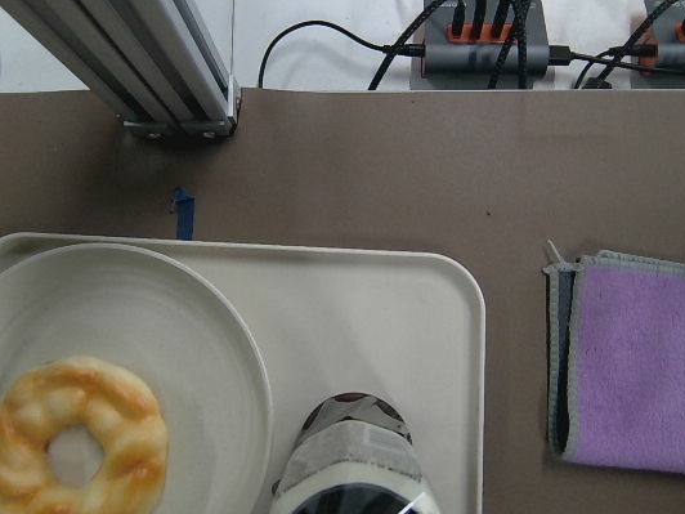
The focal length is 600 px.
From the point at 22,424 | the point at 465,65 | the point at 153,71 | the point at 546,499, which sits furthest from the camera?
the point at 465,65

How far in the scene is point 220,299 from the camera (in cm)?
32.8

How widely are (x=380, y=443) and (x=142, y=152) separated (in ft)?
0.790

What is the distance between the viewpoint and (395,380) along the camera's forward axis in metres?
0.352

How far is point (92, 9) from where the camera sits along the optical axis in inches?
8.65

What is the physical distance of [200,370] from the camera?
347 mm

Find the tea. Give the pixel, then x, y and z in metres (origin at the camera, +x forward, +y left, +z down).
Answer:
(352, 479), at (0.194, -0.003, 0.072)

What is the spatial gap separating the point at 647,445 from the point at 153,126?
1.082 ft

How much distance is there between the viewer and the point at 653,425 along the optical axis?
13.08 inches

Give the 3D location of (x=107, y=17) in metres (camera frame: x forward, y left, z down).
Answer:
(0.225, 0.090, -0.092)

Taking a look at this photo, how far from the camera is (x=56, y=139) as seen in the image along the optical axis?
14.55 inches

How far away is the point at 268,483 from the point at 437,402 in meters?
0.108

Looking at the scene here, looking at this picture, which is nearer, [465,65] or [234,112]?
[234,112]

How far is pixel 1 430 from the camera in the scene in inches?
12.56

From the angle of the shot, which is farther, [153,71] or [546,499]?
[546,499]

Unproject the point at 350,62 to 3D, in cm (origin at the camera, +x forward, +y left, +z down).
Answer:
(48.1, -0.7, -15.8)

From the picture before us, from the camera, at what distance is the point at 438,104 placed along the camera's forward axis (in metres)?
0.372

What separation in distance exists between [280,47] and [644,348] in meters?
0.346
